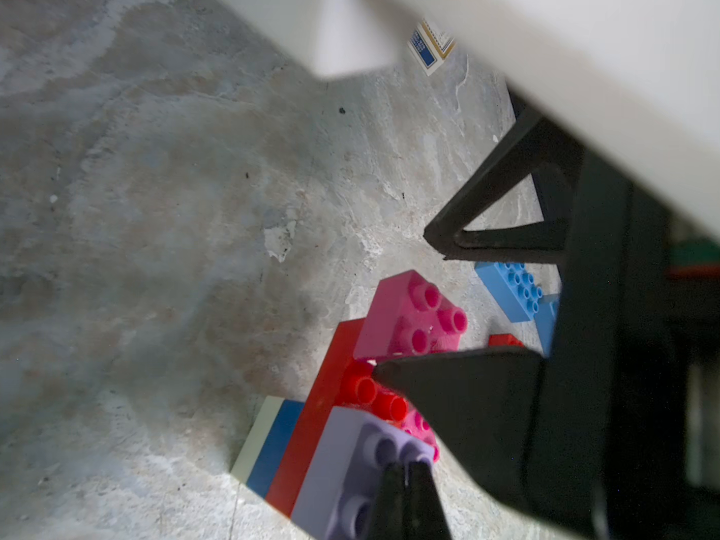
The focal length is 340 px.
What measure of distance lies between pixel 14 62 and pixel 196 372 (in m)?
0.118

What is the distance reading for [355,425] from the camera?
9.8cm

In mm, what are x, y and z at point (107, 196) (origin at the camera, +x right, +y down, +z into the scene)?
(-93, -26, 142)

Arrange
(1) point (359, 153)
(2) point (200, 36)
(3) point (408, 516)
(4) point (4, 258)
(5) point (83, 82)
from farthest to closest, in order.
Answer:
(1) point (359, 153) > (2) point (200, 36) > (5) point (83, 82) > (4) point (4, 258) > (3) point (408, 516)

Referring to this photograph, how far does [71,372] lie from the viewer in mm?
127

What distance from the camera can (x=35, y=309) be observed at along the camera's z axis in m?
0.126

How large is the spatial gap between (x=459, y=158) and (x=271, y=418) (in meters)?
0.226

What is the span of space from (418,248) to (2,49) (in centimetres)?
19.4

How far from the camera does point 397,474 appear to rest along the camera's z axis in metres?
0.084

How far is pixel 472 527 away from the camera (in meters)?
0.213

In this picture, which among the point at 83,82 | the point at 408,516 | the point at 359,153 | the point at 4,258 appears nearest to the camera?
the point at 408,516

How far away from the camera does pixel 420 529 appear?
67 mm

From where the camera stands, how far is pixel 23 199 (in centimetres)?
13.0

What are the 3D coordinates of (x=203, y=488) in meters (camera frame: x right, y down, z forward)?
(-0.060, 0.081, 0.140)

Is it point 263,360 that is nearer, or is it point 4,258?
point 4,258

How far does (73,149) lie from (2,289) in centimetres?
5.0

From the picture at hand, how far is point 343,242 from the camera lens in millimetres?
197

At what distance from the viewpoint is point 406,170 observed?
23.6 cm

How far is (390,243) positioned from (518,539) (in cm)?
22.8

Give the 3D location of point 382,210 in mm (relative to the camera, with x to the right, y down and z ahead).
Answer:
(15, -35, 218)

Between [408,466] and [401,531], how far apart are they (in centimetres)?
2.1

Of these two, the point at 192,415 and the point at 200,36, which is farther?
the point at 200,36

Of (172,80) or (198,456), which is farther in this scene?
(172,80)
